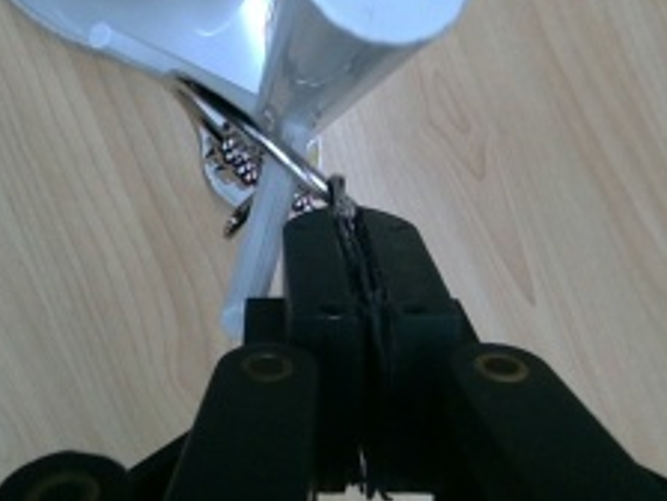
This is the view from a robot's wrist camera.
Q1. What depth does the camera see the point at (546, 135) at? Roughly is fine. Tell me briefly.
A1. Somewhere near 0.35 m.

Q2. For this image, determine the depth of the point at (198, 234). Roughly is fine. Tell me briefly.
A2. Somewhere near 0.32 m.

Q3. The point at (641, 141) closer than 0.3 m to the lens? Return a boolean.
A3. False

